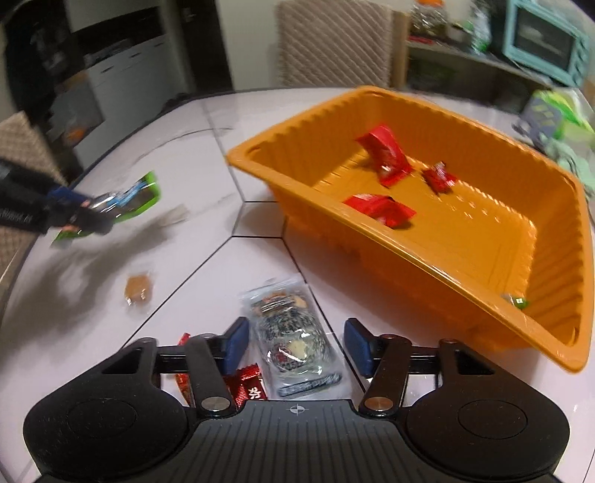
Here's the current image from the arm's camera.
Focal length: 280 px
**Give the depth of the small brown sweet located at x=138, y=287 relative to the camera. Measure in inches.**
I'd estimate 7.9 inches.

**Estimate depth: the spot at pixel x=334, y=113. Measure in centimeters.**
Estimated at 24.6 centimeters.

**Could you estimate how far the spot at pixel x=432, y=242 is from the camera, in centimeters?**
The spot at pixel x=432, y=242 sits about 20.6 centimeters away.

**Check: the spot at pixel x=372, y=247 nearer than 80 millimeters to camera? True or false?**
false

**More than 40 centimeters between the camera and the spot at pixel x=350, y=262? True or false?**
false

